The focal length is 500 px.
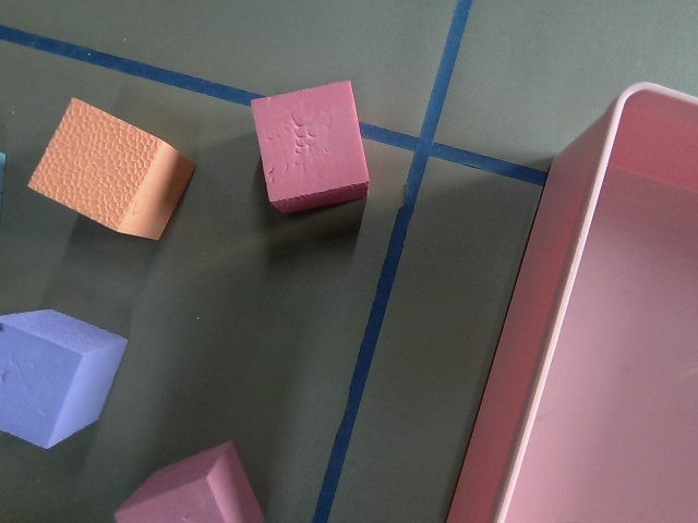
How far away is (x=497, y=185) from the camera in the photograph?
350mm

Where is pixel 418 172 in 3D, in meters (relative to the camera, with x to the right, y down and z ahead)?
(0.047, -0.061, 0.351)

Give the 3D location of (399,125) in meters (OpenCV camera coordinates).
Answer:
(0.034, -0.094, 0.352)

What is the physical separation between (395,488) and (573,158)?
24.4 cm

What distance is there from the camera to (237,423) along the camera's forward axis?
0.348 metres

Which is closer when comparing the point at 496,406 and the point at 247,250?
the point at 496,406

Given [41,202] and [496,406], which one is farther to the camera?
[41,202]

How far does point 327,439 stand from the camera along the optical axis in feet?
1.137

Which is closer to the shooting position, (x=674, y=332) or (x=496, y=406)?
(x=496, y=406)

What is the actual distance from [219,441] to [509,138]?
291 millimetres

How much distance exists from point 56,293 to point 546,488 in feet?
1.194

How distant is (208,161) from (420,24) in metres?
0.177

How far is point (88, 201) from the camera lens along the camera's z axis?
293 mm

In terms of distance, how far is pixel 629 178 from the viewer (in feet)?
1.134

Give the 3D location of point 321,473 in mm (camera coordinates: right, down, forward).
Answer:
(-20, 147, 346)

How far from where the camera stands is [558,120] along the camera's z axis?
35.0 cm

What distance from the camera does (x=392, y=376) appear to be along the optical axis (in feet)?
1.138

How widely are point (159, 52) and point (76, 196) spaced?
13.0 centimetres

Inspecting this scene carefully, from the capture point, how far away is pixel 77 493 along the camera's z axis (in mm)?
349

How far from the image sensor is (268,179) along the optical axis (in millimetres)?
295

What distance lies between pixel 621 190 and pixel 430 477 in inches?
9.32
